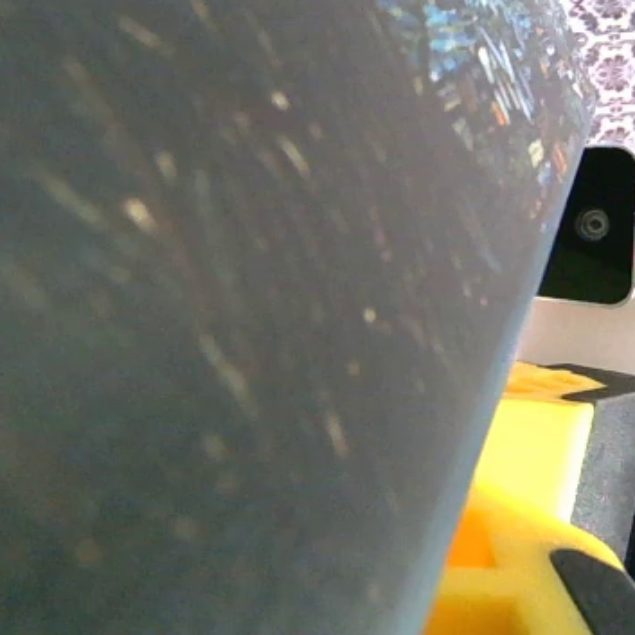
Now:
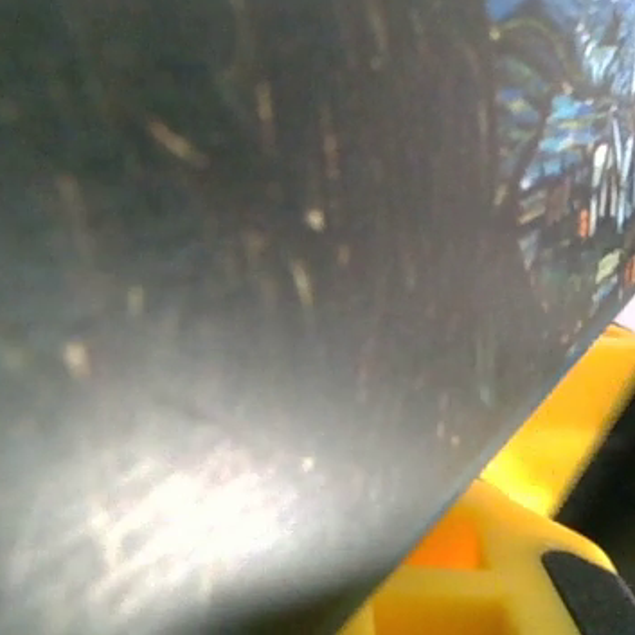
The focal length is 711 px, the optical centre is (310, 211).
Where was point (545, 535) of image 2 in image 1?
on the gripper
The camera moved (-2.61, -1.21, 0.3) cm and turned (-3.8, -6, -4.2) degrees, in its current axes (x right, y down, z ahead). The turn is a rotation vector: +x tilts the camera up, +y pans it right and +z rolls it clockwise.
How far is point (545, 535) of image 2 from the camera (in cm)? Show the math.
Same point in image 1: it moves with the camera, so can't triangulate
Depth by eye ~ 6.5 cm
